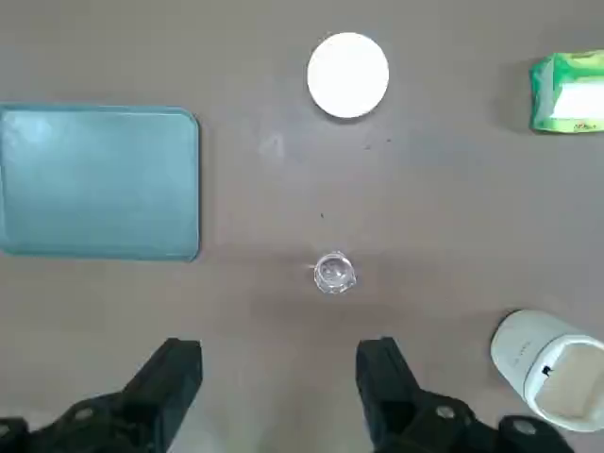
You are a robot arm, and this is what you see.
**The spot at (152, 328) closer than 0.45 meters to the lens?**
no

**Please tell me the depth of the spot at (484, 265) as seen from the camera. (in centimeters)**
That's 61.4 centimeters.

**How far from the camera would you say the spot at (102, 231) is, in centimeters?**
That's 61.5 centimeters.

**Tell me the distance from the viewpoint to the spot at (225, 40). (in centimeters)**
About 57.1 centimeters.

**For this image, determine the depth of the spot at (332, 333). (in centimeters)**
Looks like 63.7 centimeters.

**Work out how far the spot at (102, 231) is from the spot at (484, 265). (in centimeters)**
It comes to 64.9 centimeters.

